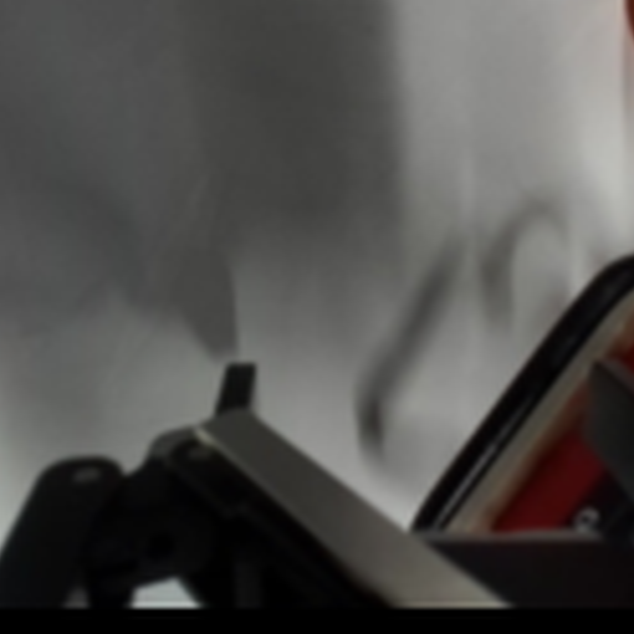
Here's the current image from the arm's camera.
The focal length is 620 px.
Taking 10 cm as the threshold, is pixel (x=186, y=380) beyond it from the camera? Yes.
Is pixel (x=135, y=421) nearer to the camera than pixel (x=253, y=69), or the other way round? Pixel (x=253, y=69).
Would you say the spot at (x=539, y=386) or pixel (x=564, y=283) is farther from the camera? Pixel (x=564, y=283).
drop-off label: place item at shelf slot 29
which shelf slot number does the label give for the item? slot 29
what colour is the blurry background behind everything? mostly grey
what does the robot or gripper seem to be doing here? it's hard to tell for sure, but the gripper seems to be near or holding an object at the lower right.
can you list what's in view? there's a black and grey gripper-like mechanism, a black-rimmed object with some red on it, and a blurry grey background with shadows.
